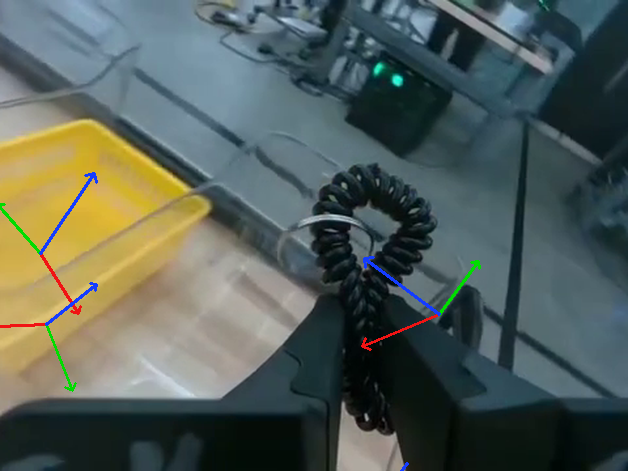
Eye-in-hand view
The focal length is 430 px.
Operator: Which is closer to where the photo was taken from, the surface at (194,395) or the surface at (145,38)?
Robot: the surface at (194,395)
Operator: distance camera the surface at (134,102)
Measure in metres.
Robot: about 1.84 m
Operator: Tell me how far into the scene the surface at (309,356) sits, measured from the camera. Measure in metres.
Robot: about 0.07 m
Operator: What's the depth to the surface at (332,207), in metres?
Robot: about 0.11 m
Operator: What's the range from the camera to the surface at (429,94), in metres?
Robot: about 2.38 m
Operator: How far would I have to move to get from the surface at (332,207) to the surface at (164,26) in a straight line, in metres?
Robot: about 2.79 m
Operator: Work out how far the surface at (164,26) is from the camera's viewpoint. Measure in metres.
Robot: about 2.47 m
